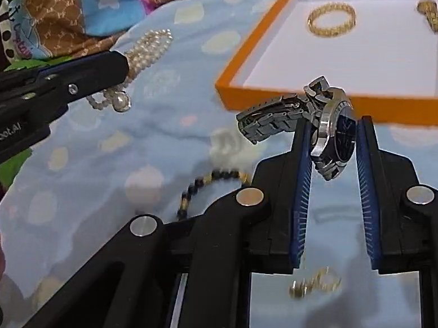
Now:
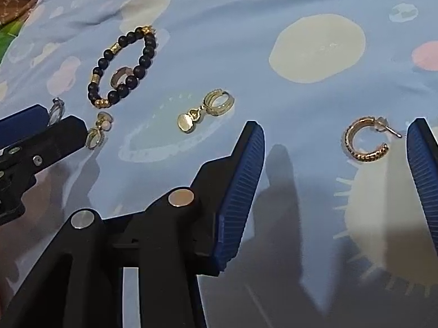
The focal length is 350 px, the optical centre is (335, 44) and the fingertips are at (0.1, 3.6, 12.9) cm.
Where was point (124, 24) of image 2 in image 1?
[214, 153]
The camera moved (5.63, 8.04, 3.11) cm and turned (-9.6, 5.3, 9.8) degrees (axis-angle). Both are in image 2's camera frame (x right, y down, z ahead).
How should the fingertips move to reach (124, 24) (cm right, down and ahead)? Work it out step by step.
In image 1: (214, 153)
Lens distortion: too large to triangulate
Depth by eye ≈ 24.0 cm
Right of the camera ≈ -16.7 cm
Down from the camera ≈ -1.6 cm
Offset = (right, down, depth) - fingertips = (-16.7, -1.6, 24.0) - (0.1, 3.6, 12.9) = (-16.8, -5.2, 11.1) cm
Between the fingers? no
